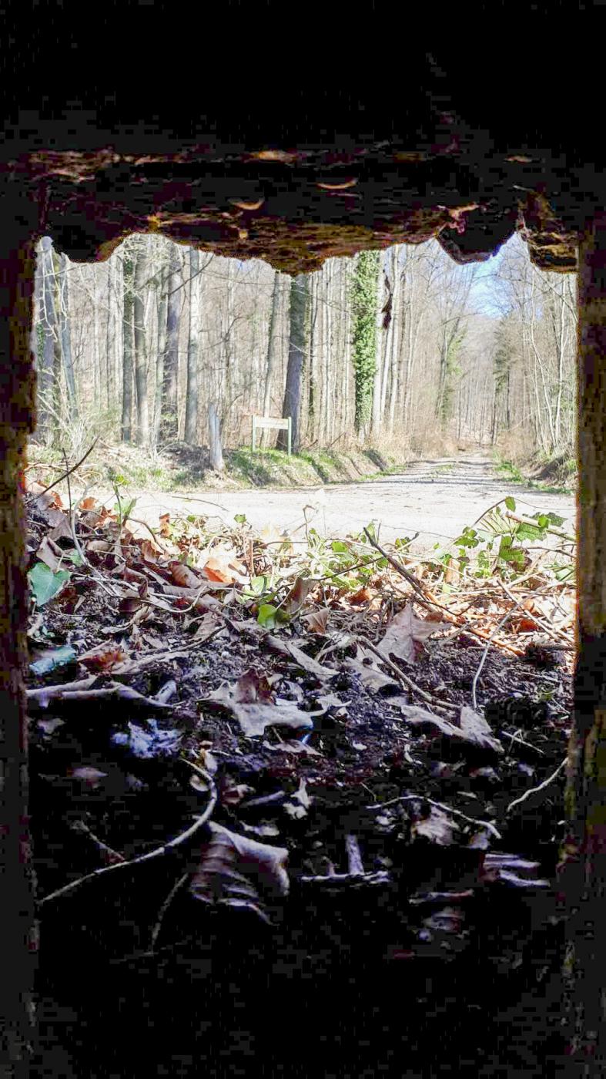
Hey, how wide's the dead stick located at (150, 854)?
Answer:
0.6 centimetres.
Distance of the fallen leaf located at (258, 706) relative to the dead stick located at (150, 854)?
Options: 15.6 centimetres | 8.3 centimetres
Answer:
15.6 centimetres
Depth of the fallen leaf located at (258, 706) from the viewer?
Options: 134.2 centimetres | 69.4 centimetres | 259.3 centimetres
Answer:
69.4 centimetres
